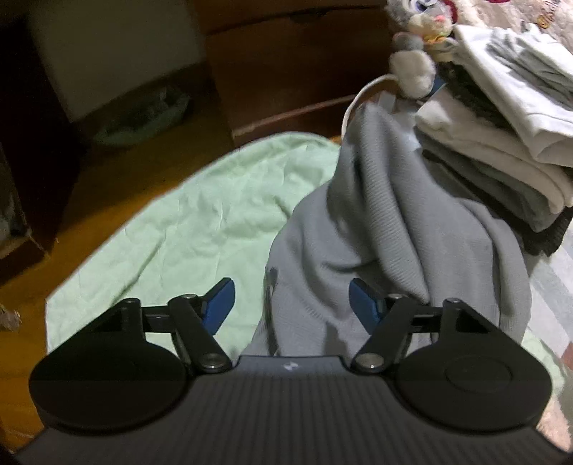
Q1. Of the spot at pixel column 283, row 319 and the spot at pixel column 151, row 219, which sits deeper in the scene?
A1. the spot at pixel column 151, row 219

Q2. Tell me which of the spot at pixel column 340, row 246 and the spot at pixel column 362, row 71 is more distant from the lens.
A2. the spot at pixel column 362, row 71

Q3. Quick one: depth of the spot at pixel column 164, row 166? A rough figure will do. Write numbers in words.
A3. fifty-seven centimetres

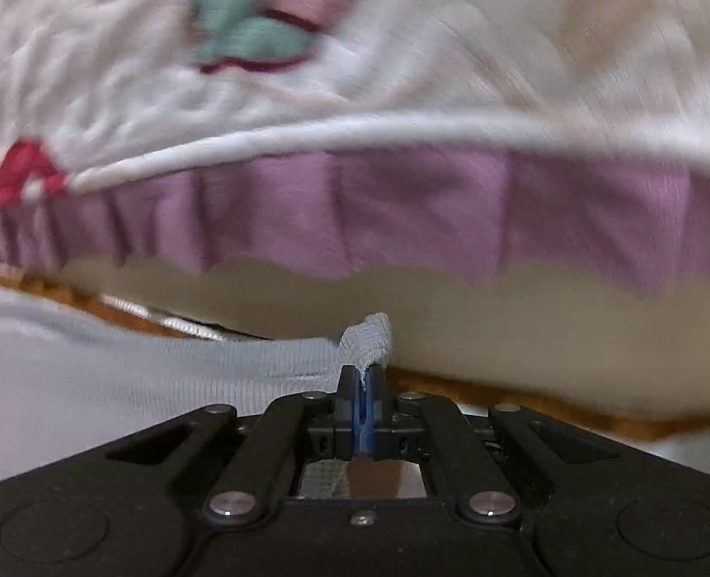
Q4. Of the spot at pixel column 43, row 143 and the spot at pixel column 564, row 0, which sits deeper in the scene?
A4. the spot at pixel column 43, row 143

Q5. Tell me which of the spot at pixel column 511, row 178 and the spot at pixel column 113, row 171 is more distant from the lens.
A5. the spot at pixel column 113, row 171

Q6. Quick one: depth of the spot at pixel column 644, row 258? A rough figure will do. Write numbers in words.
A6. fifteen centimetres

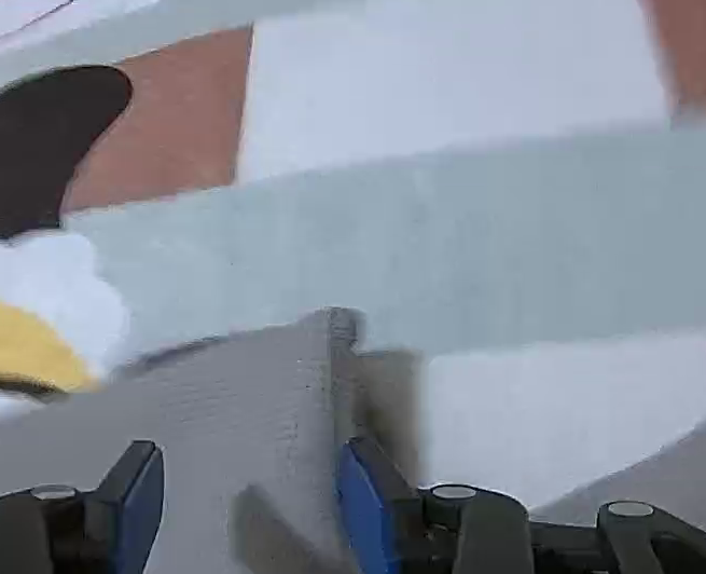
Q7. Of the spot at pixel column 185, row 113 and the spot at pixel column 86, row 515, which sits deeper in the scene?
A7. the spot at pixel column 185, row 113

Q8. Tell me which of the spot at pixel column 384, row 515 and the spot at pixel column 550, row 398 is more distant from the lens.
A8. the spot at pixel column 550, row 398

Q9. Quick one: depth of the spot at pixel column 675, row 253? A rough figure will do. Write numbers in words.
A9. twenty centimetres

